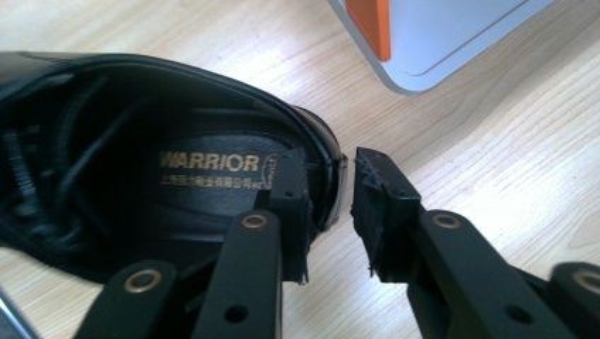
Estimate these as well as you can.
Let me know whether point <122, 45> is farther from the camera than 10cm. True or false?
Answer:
True
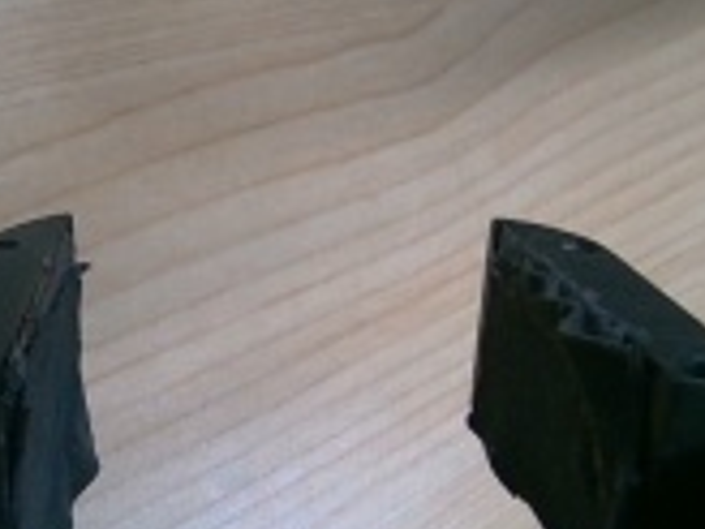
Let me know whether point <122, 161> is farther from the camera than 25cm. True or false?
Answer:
False
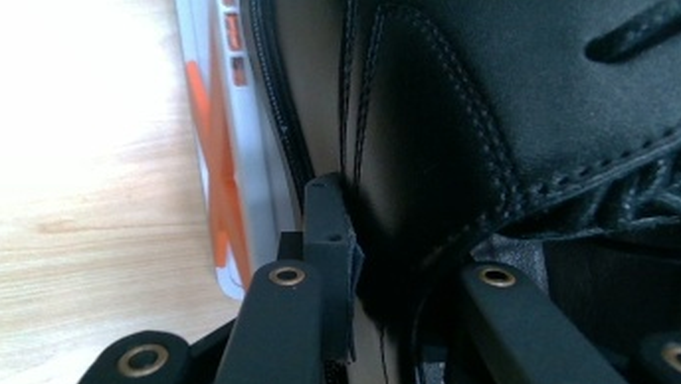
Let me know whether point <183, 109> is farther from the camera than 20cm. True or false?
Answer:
True
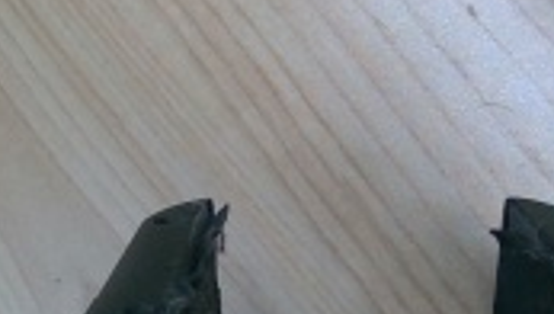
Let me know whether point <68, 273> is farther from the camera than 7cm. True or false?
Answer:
True
